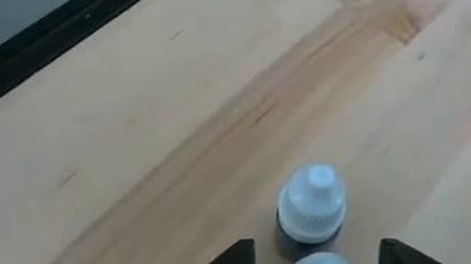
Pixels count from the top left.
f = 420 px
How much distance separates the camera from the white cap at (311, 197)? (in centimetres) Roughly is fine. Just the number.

10

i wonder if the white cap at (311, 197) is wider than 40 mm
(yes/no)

no

